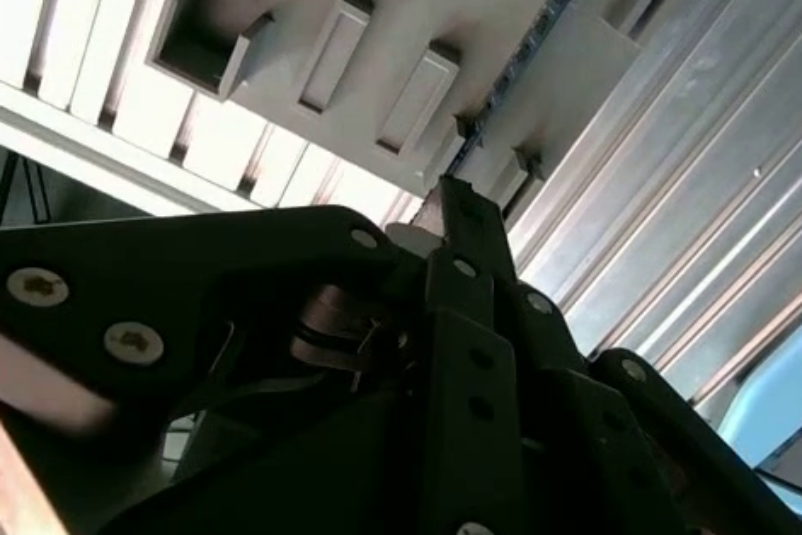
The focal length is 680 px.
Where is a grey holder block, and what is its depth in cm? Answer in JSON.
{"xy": [205, 60], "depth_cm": 31.4}
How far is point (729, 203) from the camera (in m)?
0.368
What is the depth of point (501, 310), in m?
0.125
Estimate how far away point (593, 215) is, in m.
0.376
